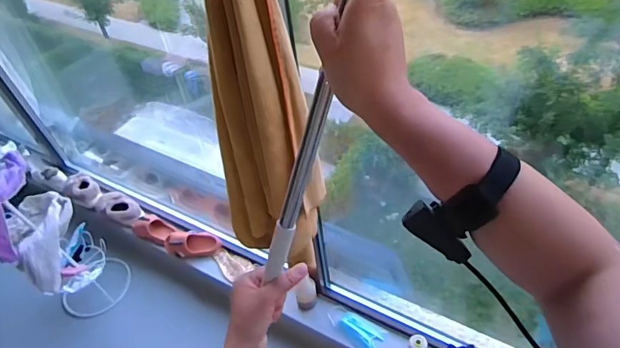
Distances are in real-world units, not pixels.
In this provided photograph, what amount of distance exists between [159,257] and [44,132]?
80.5cm

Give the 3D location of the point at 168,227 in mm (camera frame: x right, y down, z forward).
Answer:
(-607, 236, 1870)

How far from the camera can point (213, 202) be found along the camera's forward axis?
2015mm

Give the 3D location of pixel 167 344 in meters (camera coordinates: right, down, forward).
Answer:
(-0.743, 0.896, 2.235)

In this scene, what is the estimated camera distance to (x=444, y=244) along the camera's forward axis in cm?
40.3

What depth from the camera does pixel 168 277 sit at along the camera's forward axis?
211.0 centimetres

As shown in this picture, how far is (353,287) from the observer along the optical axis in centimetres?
167.2

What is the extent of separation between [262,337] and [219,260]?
4.354 ft

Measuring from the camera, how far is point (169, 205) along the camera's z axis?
2.007m

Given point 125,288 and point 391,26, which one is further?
point 125,288

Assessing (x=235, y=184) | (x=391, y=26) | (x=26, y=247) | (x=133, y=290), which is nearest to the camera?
(x=391, y=26)

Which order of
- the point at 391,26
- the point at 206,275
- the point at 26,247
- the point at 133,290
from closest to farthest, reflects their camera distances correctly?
the point at 391,26, the point at 26,247, the point at 206,275, the point at 133,290

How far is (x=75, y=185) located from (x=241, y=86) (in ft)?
5.129

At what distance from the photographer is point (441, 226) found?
1.299ft

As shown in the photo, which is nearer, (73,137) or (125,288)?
(125,288)

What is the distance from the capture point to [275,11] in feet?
2.645

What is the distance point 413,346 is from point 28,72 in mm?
2203

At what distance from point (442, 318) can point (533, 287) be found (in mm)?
1318

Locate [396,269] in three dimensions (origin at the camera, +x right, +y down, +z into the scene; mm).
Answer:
(344, 379, 1646)

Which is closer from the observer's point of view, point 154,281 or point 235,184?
point 235,184

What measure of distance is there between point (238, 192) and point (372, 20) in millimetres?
767

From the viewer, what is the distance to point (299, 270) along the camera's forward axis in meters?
0.521

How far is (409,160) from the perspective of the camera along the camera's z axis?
0.384 metres
